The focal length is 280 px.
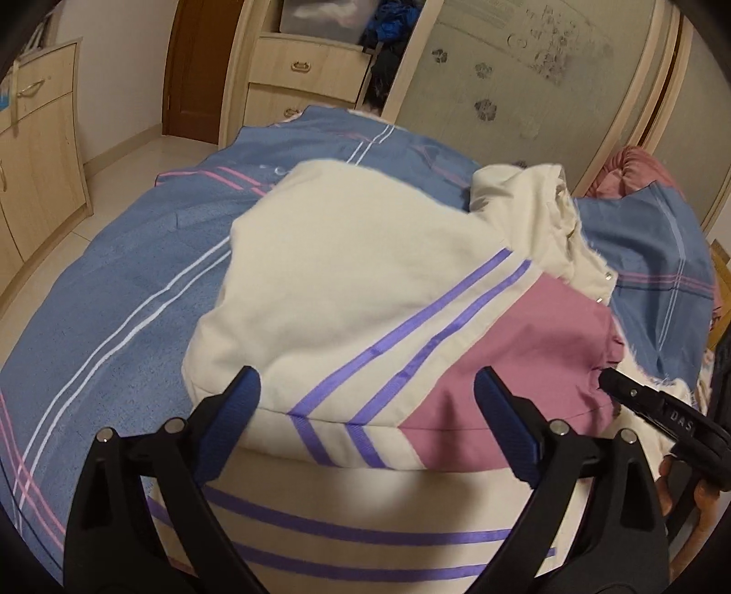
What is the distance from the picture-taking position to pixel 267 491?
0.090m

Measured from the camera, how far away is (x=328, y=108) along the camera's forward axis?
0.566m

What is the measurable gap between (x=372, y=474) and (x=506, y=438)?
0.213 feet

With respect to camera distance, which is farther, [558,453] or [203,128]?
[203,128]

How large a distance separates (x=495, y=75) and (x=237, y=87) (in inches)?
32.41

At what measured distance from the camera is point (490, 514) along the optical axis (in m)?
0.106

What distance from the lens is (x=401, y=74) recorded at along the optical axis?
2.048ft

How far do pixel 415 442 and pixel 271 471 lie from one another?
6.5 cm

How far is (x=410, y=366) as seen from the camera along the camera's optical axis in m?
0.121

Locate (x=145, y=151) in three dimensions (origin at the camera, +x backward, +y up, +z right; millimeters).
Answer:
(-1110, 827, -1297)

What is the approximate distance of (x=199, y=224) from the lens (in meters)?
0.198

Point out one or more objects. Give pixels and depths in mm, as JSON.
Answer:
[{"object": "blue striped bedcover", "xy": [137, 283], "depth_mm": 148}, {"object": "frosted wardrobe door", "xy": [526, 78], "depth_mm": 550}]

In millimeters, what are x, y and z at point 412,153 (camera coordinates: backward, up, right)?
(-448, 243, 81)

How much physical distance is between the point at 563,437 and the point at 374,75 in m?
0.928

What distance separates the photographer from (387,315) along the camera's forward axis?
0.129m

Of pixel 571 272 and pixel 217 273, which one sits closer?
pixel 217 273

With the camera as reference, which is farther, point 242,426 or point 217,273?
point 217,273

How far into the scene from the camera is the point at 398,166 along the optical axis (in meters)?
0.397
